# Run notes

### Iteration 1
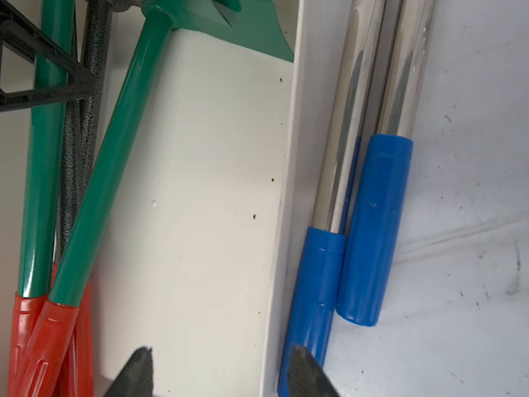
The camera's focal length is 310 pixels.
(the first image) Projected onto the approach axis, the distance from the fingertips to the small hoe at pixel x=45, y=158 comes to 16.1 cm.
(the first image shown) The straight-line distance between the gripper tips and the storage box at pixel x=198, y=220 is 16.6 cm.

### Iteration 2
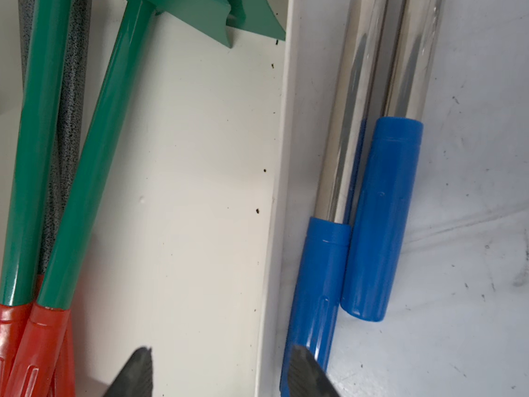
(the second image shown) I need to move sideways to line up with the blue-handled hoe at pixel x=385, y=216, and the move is 9.3 cm right.
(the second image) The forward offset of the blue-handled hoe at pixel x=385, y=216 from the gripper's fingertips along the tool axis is 9.3 cm.
